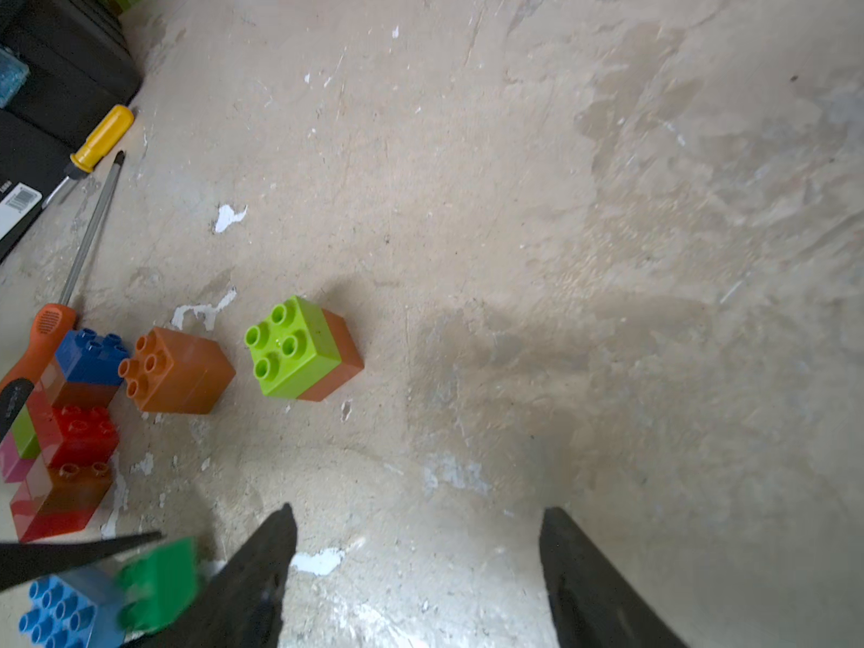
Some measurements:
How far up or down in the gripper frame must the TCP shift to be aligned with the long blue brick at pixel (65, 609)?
Down by 5.3 inches.
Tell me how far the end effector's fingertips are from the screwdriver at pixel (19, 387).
13.6 inches.
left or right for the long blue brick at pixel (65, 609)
Left.
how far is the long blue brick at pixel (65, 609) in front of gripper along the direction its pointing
1.9 inches.
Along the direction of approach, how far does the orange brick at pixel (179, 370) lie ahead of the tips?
3.8 inches.
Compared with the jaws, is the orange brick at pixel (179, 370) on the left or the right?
Left.
